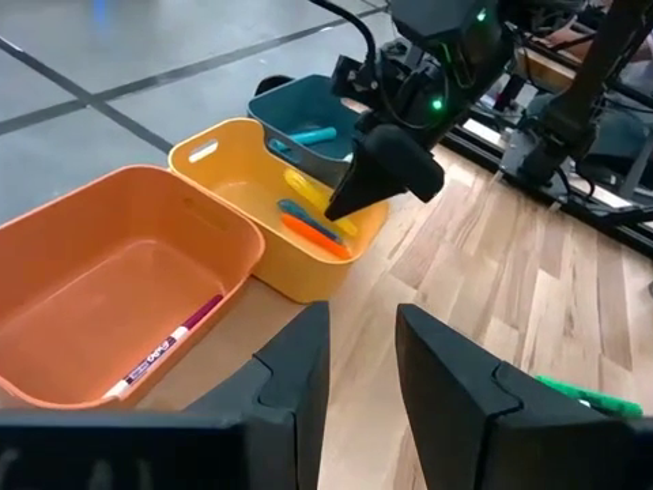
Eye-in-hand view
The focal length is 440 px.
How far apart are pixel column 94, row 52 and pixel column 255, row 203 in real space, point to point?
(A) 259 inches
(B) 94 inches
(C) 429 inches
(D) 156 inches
(B) 94 inches
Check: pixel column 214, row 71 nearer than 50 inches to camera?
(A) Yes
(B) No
(B) No
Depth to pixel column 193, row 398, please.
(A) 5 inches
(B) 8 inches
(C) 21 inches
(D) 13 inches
(D) 13 inches
